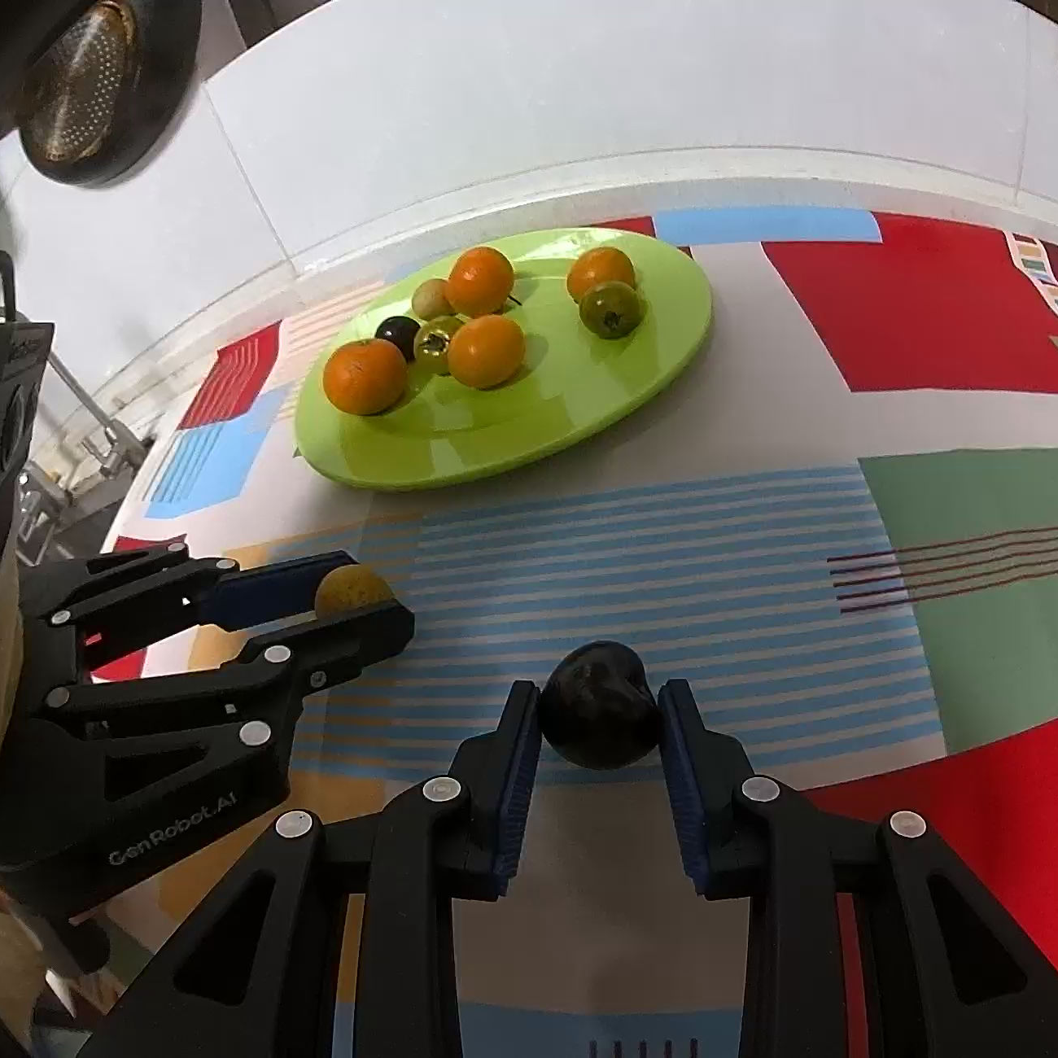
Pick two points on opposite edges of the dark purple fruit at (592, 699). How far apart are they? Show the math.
True size ≈ 3.0 cm
Endpoints: (574, 650), (619, 769)
Size in the image = sqrt((619 - 574)^2 + (769 - 650)^2) = 127 px
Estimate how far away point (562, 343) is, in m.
0.223
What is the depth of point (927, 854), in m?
0.055
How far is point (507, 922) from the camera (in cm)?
10.8
